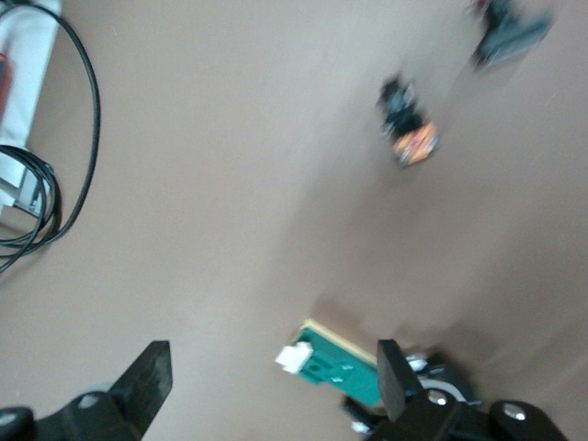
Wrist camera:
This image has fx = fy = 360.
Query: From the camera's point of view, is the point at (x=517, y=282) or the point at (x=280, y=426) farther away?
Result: The point at (x=280, y=426).
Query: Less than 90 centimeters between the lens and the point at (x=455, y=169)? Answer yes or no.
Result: Yes.
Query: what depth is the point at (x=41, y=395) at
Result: 53.7 centimeters.
